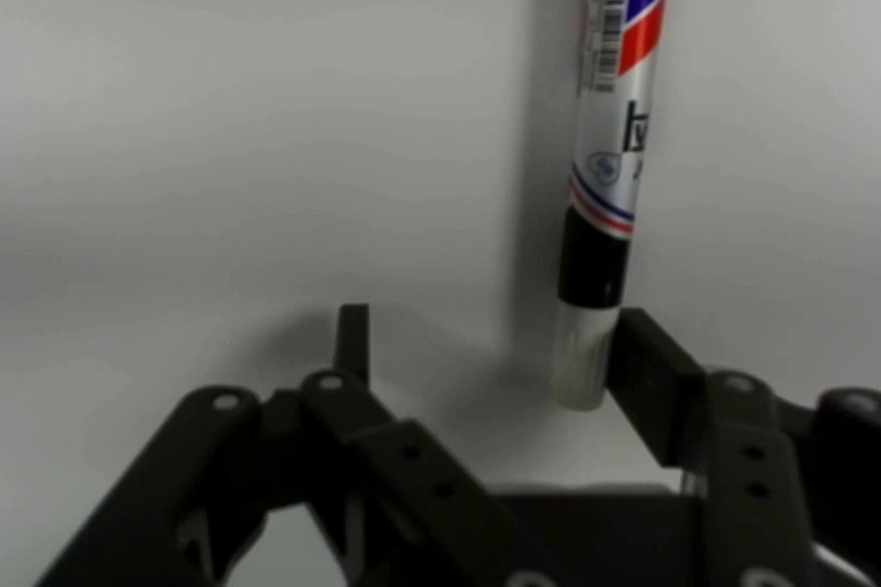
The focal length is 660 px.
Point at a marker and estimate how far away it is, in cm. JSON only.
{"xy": [614, 132], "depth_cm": 13.7}
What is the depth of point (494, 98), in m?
0.15
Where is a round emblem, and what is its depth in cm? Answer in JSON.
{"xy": [604, 167], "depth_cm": 14.0}
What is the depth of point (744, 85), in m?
0.15
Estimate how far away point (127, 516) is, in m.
0.09
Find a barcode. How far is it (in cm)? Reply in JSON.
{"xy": [609, 23], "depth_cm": 13.2}
